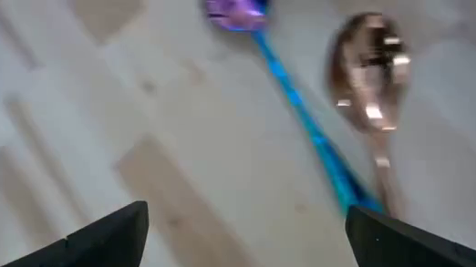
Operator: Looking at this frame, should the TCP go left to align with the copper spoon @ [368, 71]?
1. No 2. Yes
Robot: 1. No
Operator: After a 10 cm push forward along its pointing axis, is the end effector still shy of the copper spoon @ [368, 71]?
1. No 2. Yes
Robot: 1. No
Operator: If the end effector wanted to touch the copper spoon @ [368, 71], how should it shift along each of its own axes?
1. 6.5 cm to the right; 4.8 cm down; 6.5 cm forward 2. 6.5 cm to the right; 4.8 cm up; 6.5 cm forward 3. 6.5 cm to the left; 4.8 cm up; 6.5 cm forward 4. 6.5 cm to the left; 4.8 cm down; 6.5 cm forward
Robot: 2. 6.5 cm to the right; 4.8 cm up; 6.5 cm forward
